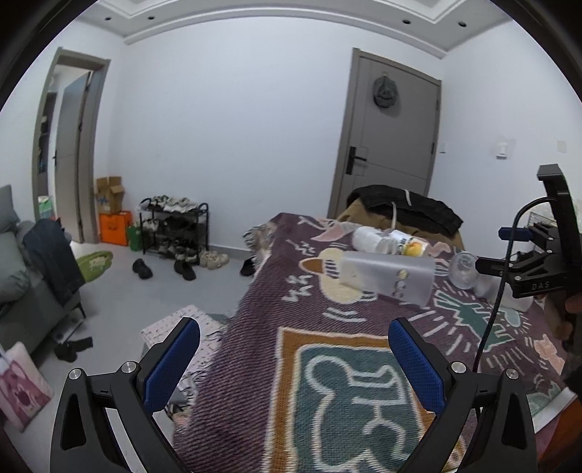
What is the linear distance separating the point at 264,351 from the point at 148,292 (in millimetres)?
1554

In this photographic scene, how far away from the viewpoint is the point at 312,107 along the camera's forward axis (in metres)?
1.62

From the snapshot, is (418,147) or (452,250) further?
(418,147)

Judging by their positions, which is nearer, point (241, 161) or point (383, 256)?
point (383, 256)

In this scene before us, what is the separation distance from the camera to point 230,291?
158.2 cm

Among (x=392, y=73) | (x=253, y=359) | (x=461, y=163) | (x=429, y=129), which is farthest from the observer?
(x=429, y=129)

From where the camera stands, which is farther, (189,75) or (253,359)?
(189,75)

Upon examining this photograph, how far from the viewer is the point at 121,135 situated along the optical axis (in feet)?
5.48

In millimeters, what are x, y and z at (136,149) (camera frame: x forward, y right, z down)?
(1730, -1524, -892)

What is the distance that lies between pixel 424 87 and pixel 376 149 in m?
0.86

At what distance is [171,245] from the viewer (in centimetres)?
182.2

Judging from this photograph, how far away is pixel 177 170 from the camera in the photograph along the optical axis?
1807mm

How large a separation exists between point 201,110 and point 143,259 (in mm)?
1434

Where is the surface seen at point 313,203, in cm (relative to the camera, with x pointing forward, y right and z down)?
(188.0, 19.2, -27.9)

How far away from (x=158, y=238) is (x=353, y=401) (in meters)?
2.15

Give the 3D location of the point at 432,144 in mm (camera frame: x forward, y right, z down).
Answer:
(1648, 1280, -865)

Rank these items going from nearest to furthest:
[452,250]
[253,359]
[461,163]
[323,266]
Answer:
[253,359], [323,266], [452,250], [461,163]

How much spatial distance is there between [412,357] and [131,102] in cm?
265.9

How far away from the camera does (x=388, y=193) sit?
0.87 metres

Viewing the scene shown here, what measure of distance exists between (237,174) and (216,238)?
2.010ft

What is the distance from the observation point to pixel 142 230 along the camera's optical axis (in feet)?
5.84

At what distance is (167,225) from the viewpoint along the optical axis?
1747 millimetres

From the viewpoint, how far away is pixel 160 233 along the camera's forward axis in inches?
70.45
